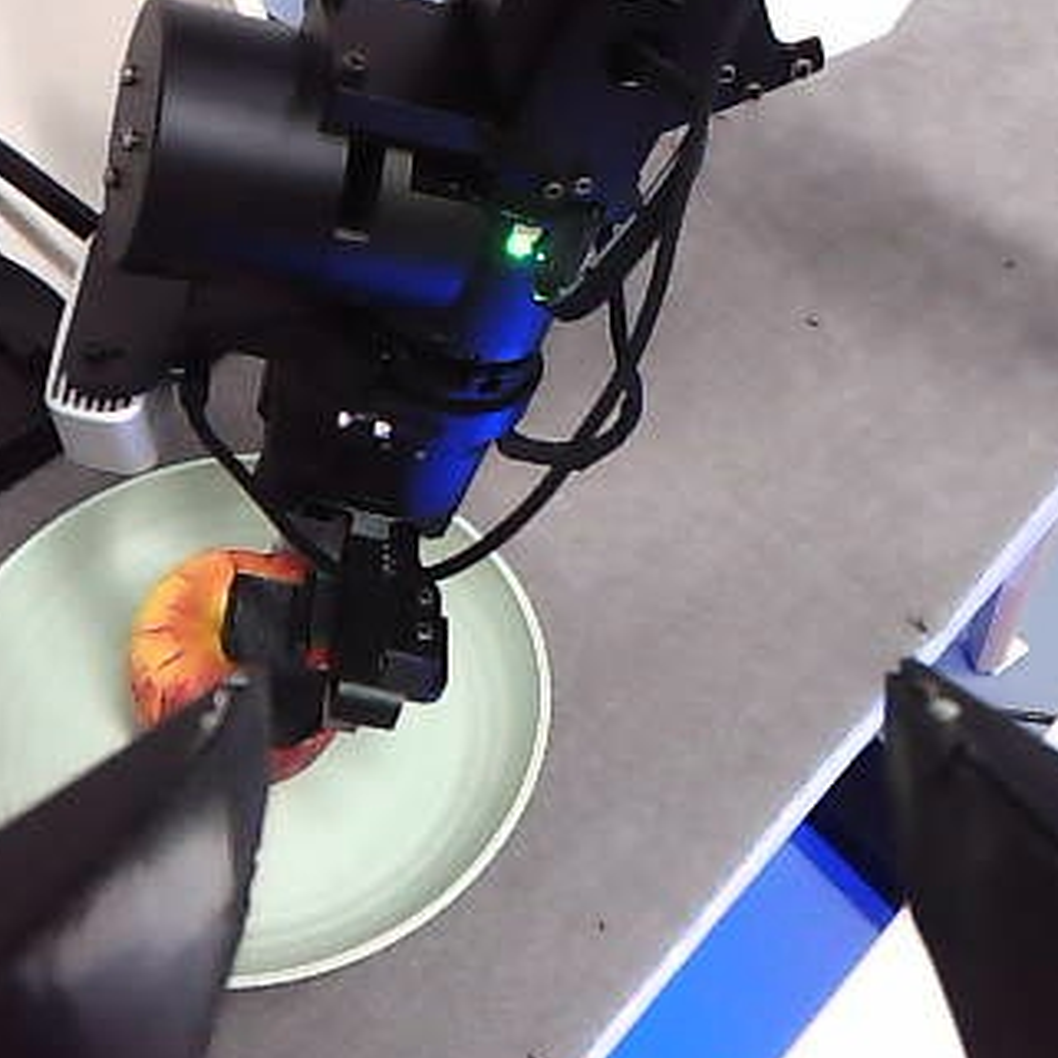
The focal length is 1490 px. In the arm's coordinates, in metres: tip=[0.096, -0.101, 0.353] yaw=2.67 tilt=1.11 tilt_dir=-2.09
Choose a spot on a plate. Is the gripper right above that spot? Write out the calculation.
Plate: pixel (423, 812)
Spot straight below the gripper: below the image
Gap right in the image ~ -0.019 m
Gap up in the image ~ 0.172 m
Image right, in the arm's axes = (cos(yaw), sin(yaw)) = (cos(2.67), sin(2.67)) = (-0.891, 0.454)
Image up, in the arm's axes = (-sin(yaw), cos(yaw)) = (-0.454, -0.891)
Move = gap right * image right + gap up * image up = -0.019 * (-0.891, 0.454) + 0.172 * (-0.454, -0.891) = (-0.061, -0.162) m
Goal = tip + move = (0.096, -0.101) + (-0.061, -0.162) = (0.035, -0.263) m
Distance to move = sqrt((-0.061)**2 + (-0.162)**2) = 0.173 m
Lined up (within 0.02 m)? 0.173 >= 0.02, so no
